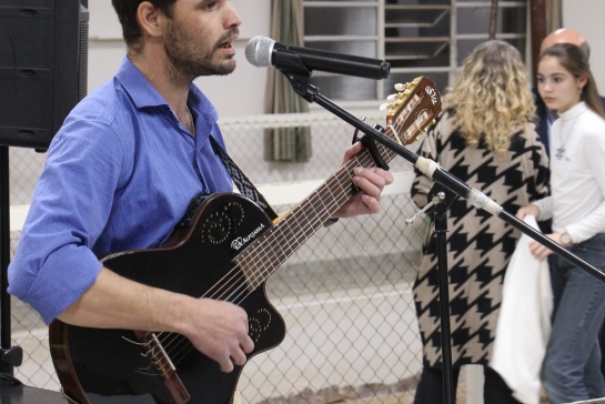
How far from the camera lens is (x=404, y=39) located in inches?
352

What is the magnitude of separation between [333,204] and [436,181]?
1.00 ft

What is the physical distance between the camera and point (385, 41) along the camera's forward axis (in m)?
8.93

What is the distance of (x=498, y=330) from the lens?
3804 millimetres

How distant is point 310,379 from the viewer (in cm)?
648

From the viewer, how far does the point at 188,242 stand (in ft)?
7.28

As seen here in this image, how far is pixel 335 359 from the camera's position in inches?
258

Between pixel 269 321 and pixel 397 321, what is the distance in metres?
4.57

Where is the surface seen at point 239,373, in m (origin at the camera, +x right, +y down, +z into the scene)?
(-0.14, 0.38, 2.36)

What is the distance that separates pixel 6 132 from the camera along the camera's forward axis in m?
2.88

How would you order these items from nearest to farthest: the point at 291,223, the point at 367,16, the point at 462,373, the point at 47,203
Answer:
1. the point at 47,203
2. the point at 291,223
3. the point at 462,373
4. the point at 367,16

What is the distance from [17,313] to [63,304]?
16.0 feet

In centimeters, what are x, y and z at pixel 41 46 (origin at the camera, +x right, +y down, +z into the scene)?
(-70, -42, 281)

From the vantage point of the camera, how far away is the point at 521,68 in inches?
155

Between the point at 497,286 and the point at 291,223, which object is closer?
the point at 291,223

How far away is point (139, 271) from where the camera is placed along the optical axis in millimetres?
2150

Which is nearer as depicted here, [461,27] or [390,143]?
[390,143]

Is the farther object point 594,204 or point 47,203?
point 594,204

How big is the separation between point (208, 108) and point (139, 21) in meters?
0.29

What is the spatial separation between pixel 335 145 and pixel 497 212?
246 inches

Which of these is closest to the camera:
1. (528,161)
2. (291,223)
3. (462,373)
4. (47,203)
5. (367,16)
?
(47,203)

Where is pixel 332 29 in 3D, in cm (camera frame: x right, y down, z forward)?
(25, -143, 861)

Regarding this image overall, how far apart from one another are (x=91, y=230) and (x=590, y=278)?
234cm
